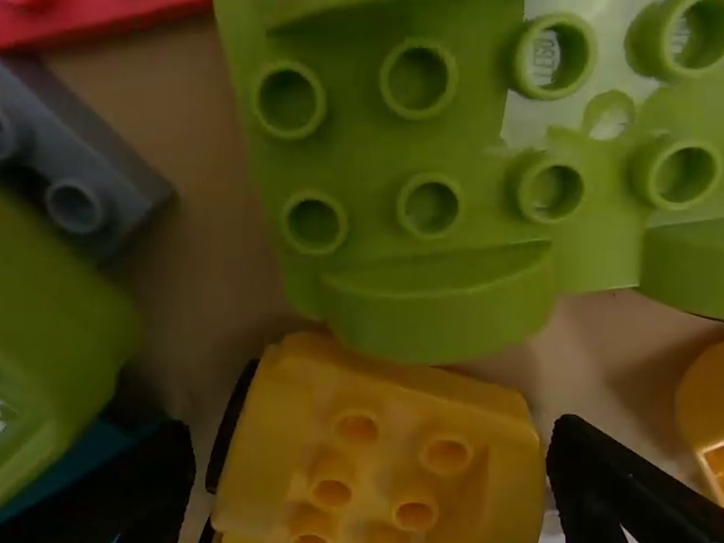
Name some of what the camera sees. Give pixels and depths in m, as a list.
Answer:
- yellow block [494,473]: 0.081 m
- lime block [56,333]: 0.064 m

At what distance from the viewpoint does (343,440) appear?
0.083m

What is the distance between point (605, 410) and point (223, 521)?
8.6 cm

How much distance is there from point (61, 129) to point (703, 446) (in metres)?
0.121

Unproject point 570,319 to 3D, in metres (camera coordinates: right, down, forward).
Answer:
(0.044, 0.010, 0.094)

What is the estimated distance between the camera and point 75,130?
2.99 inches

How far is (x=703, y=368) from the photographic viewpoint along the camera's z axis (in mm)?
88

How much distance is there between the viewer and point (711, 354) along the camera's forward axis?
0.089 m

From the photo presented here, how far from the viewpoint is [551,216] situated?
62 mm

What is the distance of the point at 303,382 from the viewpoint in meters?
0.080

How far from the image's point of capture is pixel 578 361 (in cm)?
9.9

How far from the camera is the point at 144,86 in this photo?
3.10 inches

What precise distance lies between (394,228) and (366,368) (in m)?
0.028

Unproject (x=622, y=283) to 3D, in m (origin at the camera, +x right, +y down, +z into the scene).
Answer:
(0.040, 0.002, 0.069)

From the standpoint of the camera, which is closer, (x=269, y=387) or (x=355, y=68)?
(x=355, y=68)

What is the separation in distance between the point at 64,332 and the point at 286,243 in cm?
3.4

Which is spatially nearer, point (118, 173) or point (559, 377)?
point (118, 173)

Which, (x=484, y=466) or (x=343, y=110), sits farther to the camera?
(x=484, y=466)
